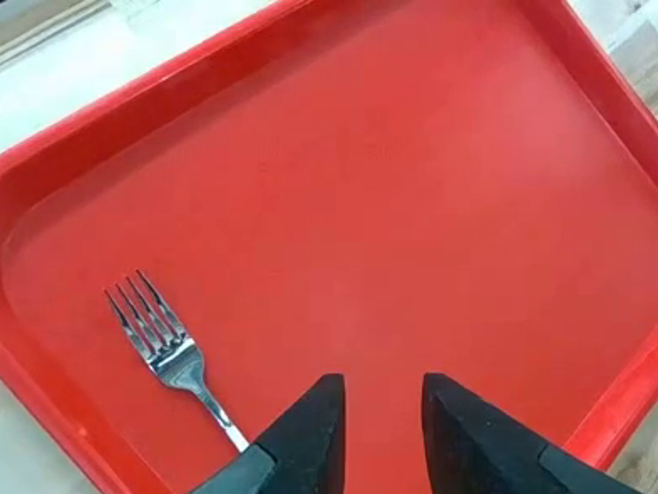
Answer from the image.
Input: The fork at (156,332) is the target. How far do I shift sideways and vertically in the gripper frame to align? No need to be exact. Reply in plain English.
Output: Go 4 inches left and 2 inches down.
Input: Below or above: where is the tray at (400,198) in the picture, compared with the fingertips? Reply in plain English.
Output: The tray at (400,198) appears above the fingertips in the picture.
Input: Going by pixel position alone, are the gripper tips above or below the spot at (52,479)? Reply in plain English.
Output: The gripper tips appear above the spot at (52,479) in the camera image.
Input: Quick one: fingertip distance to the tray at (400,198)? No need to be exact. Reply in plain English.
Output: 10 inches in a straight line.
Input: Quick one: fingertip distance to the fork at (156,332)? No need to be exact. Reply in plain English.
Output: 8 inches in a straight line.
